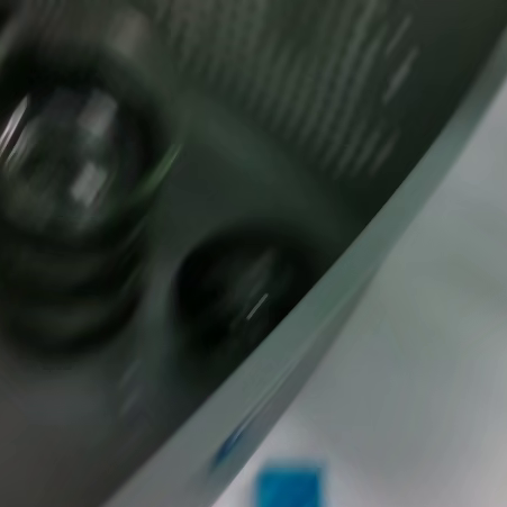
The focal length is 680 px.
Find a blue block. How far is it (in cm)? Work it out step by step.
Pixel: (289, 501)
Endpoints: (253, 500), (323, 500)
Apparent size = 323 - 253 = 70 px
Actual size ≈ 3.3 cm
Distance = focal length * actual size / apparent size = 680 * 3.3 / 70 = 32.1 cm
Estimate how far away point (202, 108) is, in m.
0.443
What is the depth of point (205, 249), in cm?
31.5
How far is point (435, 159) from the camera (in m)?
0.240
